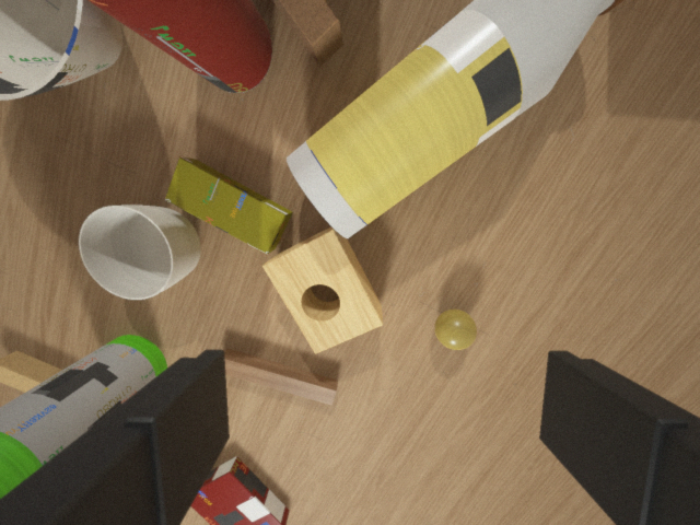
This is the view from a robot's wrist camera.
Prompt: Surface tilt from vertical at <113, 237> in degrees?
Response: 6 degrees

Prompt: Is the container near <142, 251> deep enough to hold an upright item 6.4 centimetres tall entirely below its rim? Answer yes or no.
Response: no

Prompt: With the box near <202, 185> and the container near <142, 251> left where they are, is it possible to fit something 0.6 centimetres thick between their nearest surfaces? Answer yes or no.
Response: yes

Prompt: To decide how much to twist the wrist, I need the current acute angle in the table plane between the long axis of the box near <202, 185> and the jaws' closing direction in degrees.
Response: 28 degrees

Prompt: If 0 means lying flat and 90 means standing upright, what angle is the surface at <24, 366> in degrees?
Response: 90 degrees

